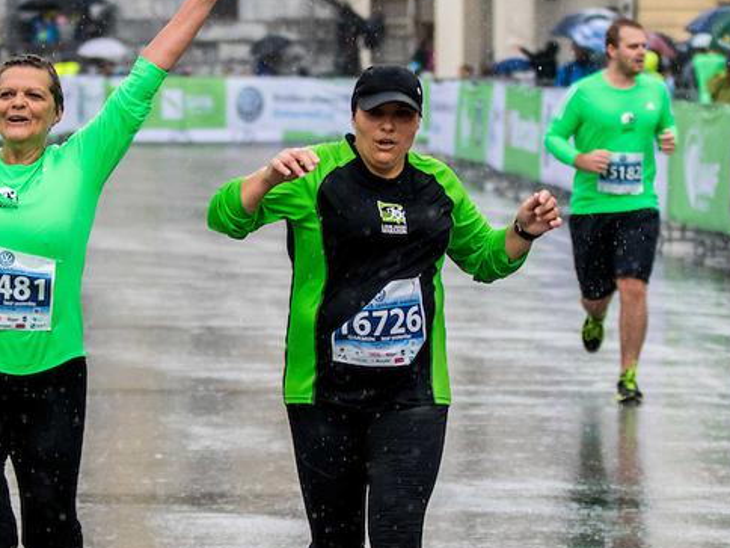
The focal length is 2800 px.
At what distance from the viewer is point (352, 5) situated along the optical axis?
248ft

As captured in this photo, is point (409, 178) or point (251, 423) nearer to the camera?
point (409, 178)

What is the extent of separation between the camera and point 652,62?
38.1 metres

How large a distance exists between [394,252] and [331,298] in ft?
0.66

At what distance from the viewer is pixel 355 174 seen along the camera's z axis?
288 inches

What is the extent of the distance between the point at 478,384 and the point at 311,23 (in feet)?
200

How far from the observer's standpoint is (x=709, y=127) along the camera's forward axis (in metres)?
24.9

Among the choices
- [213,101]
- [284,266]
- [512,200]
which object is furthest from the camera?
[213,101]

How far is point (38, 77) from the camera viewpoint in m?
7.29

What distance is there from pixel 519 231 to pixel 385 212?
1.15 ft

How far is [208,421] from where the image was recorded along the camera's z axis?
44.1ft

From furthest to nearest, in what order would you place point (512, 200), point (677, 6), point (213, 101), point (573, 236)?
point (677, 6) → point (213, 101) → point (512, 200) → point (573, 236)

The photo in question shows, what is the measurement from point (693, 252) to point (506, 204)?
24.3 feet

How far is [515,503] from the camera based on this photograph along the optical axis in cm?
1109

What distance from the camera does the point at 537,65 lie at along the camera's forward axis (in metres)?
52.9

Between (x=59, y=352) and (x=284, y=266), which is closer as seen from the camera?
(x=59, y=352)

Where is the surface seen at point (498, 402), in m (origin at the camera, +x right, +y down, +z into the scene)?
(0.68, 0.65, 14.31)

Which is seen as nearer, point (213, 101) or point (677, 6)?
point (213, 101)

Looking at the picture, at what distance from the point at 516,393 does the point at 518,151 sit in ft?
68.7

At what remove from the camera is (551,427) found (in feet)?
43.7

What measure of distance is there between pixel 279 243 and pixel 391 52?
165ft

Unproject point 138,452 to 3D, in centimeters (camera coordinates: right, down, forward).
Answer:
(-101, 79, 1242)

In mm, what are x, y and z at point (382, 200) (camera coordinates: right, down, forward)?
(45, -192, 7286)
